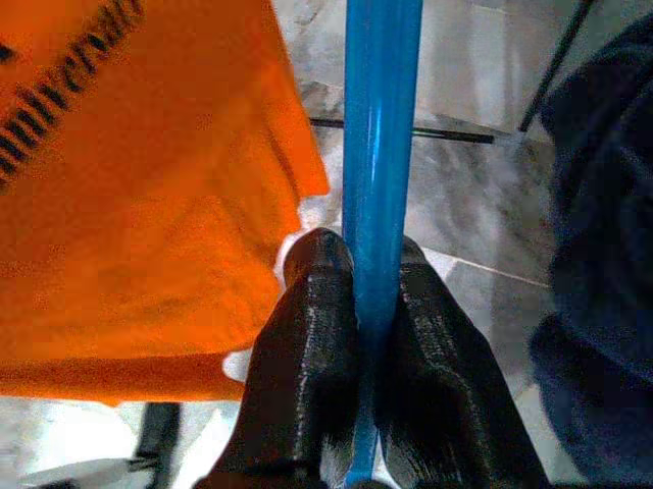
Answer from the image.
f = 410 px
| which farther the spot at (364, 404) vs the spot at (154, 448) | spot at (154, 448) |
| farther of the spot at (328, 40) and the spot at (210, 431) | spot at (328, 40) |
| depth at the spot at (371, 303) (cm) | 6.7 |
| straight-line distance the spot at (371, 303) to the spot at (154, 448) (cm) | 78.7 |
| spatial distance the spot at (328, 40) to the spot at (210, 431) (cm) | 83.7 |
| the spot at (528, 50) depth estimate (cm) | 89.6 |
| the spot at (491, 191) distance from viewpoint (cm) | 82.7 |
| Euclidean distance the spot at (364, 404) to the spot at (528, 50) (cm) | 102.9 |
